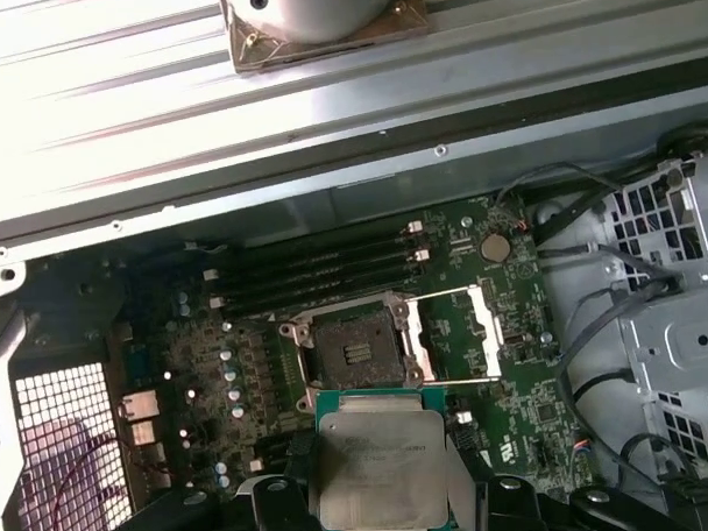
Which one's nearer, the cpu cover @ (465, 332) or the spot at (662, 353)?
Answer: spot at (662, 353)
Which one's nearer, the spot at (44, 162) or the spot at (62, 434)?
Answer: spot at (62, 434)
Which one's nearer, the spot at (664, 147) or the spot at (571, 296)?
Answer: spot at (664, 147)
Which one's nearer, the spot at (314, 37) or the spot at (84, 209)?
Answer: spot at (84, 209)
distance the spot at (62, 434) and the cpu cover @ (465, 332)
(Unit: cm) Just the number.
Answer: 25.7
